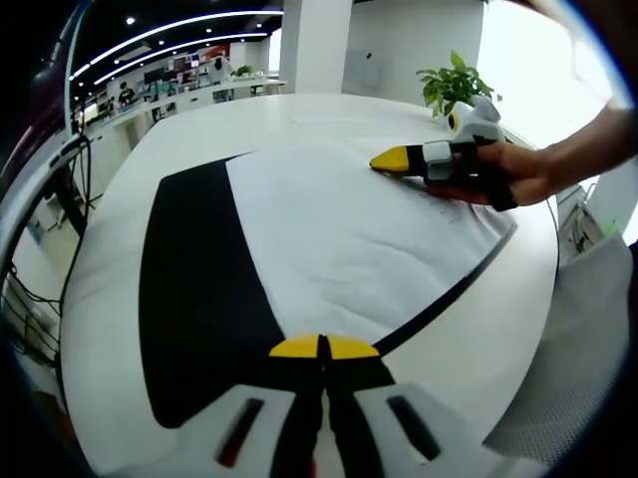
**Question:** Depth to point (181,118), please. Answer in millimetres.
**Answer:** The depth is 574 millimetres.

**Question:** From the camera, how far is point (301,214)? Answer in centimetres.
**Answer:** I'd estimate 19.9 centimetres.

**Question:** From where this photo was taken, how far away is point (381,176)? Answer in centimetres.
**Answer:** 26.0 centimetres from the camera.

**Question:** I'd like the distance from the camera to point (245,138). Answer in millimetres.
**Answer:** Somewhere near 353 millimetres.

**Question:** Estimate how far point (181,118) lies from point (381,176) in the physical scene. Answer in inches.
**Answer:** It comes to 31.1 inches.

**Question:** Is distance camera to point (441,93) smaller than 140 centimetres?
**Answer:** yes

